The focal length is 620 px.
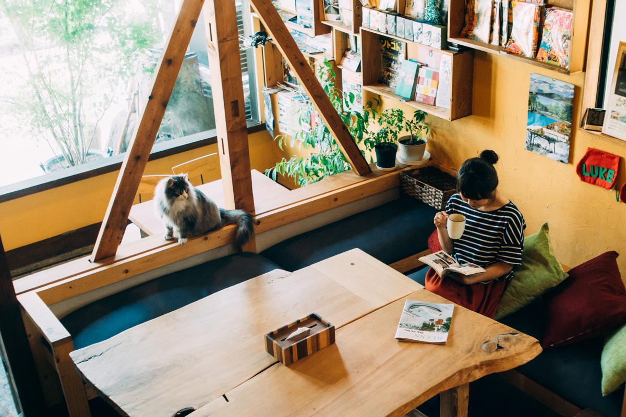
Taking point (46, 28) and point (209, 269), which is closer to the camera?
point (209, 269)

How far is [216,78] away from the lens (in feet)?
11.1

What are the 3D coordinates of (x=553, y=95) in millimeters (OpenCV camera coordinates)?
(1224, -576, 3180)

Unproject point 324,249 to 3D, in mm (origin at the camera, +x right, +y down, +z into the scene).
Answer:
(68, 237, 3607)

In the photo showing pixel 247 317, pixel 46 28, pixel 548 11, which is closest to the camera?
pixel 247 317

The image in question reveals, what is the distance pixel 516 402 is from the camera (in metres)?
2.82

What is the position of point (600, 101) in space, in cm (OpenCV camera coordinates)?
(136, -51, 296)

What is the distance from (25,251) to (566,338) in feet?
12.6

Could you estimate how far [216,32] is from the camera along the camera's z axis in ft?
10.6

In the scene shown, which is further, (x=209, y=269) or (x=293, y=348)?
(x=209, y=269)

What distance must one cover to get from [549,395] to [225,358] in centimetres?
140

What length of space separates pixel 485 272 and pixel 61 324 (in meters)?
1.96

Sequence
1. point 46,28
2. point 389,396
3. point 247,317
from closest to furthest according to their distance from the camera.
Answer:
point 389,396 < point 247,317 < point 46,28

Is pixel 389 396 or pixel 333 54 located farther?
pixel 333 54

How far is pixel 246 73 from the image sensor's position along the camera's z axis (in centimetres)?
535

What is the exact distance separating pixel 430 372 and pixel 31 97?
3701 millimetres

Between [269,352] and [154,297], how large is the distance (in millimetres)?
1134

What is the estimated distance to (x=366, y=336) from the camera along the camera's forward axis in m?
2.35

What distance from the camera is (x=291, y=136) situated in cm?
511

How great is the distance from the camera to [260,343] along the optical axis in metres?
2.35

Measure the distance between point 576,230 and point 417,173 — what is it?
1.09 metres

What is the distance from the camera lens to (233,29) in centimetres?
329

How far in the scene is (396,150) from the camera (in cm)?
408
